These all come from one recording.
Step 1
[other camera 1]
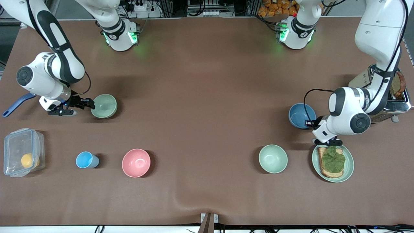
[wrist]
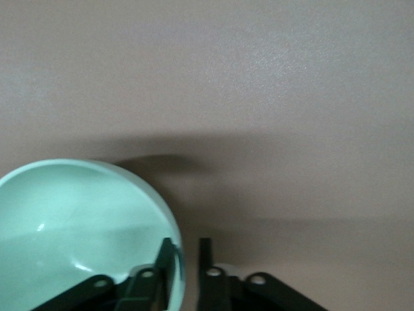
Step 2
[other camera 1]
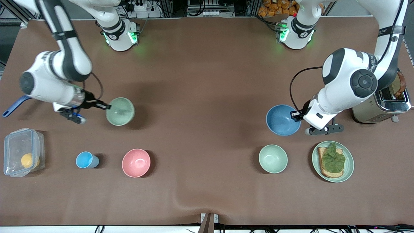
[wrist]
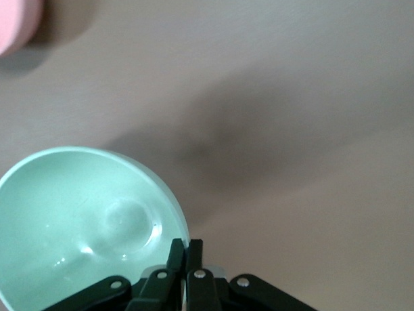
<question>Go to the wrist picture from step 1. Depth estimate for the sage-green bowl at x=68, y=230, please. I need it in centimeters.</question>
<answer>18.9</answer>
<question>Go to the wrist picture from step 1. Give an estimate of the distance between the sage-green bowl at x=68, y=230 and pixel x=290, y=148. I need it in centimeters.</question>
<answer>17.1</answer>
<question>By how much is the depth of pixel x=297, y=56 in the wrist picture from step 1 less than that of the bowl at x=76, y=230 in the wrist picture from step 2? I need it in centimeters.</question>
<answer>2.8</answer>
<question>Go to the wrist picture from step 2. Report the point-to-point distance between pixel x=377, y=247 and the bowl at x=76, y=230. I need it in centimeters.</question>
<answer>31.4</answer>
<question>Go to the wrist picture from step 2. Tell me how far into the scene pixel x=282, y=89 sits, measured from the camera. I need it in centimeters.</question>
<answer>25.0</answer>
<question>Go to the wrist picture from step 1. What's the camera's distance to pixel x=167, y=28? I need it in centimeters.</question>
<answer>17.8</answer>
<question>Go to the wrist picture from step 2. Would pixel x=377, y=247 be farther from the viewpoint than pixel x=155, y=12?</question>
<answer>yep</answer>
